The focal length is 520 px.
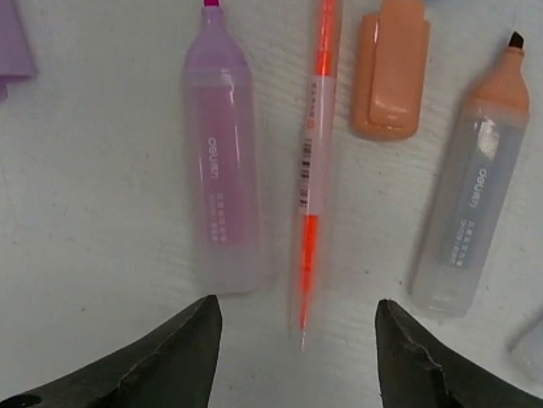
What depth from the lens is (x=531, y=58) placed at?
0.607 feet

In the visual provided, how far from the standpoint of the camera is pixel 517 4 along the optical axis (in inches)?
7.22

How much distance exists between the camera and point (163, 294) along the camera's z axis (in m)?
0.200

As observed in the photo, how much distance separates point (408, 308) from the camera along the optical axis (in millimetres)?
198

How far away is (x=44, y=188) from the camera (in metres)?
0.197

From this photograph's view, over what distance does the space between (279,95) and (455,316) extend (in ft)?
0.359

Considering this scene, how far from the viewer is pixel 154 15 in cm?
18.9

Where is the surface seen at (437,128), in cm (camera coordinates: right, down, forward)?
(6.2, -2.8, 18.9)

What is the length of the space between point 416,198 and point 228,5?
0.096 metres

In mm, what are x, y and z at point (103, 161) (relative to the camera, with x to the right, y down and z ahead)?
(-61, -15, 195)

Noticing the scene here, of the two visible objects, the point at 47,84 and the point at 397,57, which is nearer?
the point at 397,57

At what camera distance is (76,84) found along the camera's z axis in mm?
193

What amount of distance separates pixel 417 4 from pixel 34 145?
142 millimetres

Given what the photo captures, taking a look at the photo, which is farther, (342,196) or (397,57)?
(342,196)

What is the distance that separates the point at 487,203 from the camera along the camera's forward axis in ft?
0.586

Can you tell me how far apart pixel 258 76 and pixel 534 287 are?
0.134 meters

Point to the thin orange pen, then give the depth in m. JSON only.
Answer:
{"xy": [316, 129], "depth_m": 0.183}
